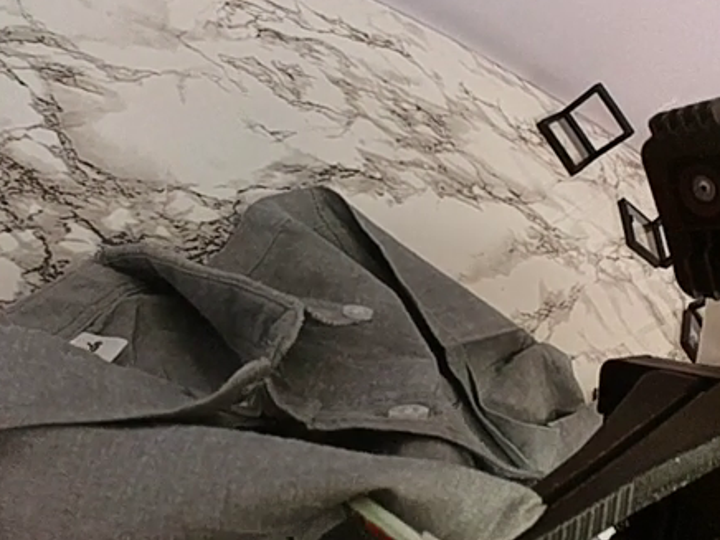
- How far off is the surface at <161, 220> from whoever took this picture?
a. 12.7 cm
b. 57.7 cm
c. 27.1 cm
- c
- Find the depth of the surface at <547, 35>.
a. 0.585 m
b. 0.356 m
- a
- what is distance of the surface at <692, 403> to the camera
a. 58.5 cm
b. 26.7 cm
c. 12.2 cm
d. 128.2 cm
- c
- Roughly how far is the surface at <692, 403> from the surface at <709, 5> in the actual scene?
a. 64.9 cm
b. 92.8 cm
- a
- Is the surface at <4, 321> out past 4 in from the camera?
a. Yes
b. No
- a
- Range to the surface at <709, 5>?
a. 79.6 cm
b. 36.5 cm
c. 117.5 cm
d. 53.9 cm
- d
